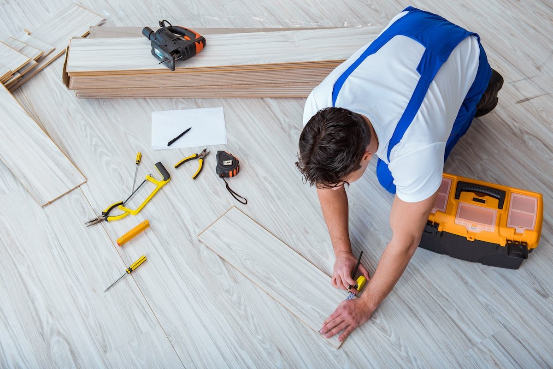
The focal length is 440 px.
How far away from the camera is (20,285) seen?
2.05m

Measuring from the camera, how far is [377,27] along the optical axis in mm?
2639

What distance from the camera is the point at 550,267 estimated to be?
83.4 inches

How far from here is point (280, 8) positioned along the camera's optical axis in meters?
3.12

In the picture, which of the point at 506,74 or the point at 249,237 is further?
the point at 506,74

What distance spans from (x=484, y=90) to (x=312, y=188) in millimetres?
951

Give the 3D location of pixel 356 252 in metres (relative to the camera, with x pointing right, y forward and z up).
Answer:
(0.40, 2.16, -0.34)

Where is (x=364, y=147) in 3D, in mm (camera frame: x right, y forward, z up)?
(293, 1461, 122)

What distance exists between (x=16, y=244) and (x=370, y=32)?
224 centimetres

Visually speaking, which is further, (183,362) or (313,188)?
(313,188)

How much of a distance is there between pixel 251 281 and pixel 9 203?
134cm

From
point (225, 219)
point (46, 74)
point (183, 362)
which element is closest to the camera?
point (183, 362)

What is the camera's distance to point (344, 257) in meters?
2.05

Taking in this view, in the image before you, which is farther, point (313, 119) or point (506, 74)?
point (506, 74)

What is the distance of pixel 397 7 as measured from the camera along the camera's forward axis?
10.4ft

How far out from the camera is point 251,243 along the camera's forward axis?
7.10ft

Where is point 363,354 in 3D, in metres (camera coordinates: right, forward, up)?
(0.38, 1.91, -0.74)

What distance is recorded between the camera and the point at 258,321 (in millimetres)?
1987

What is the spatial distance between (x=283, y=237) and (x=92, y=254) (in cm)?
94

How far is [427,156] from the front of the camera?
1.48 metres

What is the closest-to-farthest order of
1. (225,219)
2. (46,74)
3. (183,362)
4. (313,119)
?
(313,119) → (183,362) → (225,219) → (46,74)

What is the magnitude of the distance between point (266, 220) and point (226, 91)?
87 cm

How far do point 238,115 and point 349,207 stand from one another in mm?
861
